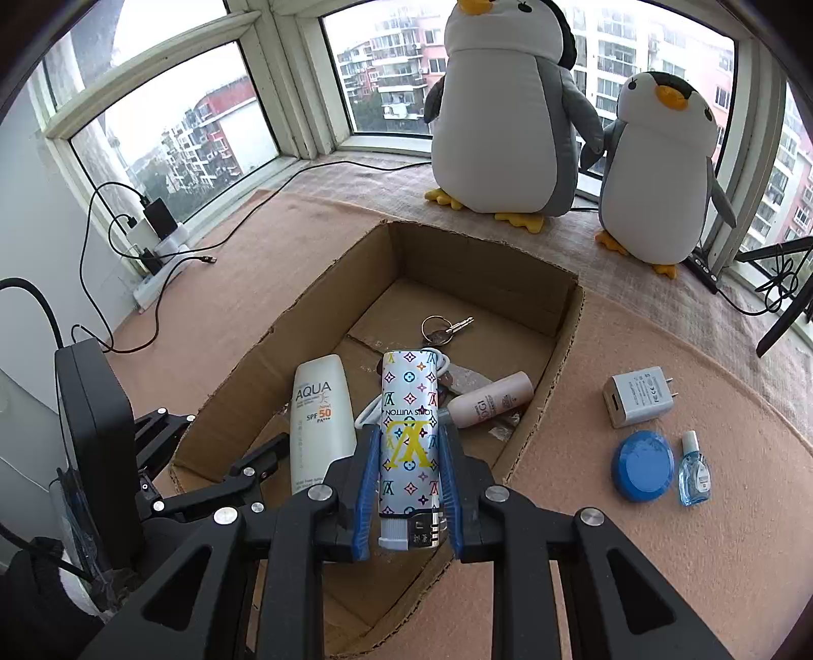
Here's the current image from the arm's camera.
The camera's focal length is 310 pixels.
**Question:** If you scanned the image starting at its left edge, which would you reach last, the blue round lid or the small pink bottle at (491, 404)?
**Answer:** the blue round lid

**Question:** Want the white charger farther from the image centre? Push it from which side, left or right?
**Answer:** left

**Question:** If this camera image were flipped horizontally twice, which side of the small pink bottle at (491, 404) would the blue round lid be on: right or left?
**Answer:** right

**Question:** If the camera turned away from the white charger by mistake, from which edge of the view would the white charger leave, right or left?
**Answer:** right

